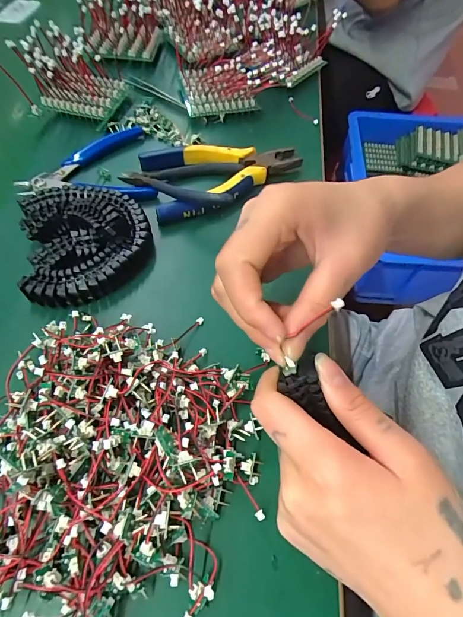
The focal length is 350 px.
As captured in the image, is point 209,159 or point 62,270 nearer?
point 62,270

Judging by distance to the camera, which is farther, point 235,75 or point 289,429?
point 235,75

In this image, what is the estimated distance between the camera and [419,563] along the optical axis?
0.147m

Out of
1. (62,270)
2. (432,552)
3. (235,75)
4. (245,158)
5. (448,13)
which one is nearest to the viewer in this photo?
(432,552)

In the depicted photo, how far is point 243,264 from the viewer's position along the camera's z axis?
0.159m

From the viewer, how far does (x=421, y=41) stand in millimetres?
698

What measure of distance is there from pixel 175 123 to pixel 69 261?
0.701 feet

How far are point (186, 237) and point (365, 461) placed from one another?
0.239 metres

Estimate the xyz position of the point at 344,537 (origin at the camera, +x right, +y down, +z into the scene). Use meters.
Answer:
(0.049, 0.098, 0.152)

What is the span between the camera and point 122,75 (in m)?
0.421

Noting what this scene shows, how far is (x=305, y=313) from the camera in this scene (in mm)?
175

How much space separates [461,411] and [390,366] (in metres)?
0.118

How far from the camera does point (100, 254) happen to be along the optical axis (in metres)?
0.274

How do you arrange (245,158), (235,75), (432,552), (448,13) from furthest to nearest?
(448,13) → (235,75) → (245,158) → (432,552)

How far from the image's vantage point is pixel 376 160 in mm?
760

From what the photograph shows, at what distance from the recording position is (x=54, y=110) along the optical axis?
383 mm

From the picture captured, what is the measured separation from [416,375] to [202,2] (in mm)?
465

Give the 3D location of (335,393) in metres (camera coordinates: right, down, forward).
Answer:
(0.052, 0.042, 0.176)

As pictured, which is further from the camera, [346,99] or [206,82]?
[346,99]

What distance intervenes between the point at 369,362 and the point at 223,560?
0.279m

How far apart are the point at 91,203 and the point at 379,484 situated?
0.268m

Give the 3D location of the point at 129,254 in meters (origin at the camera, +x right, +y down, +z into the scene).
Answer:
(-0.079, -0.042, 0.275)

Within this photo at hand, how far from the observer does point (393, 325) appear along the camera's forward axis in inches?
16.39
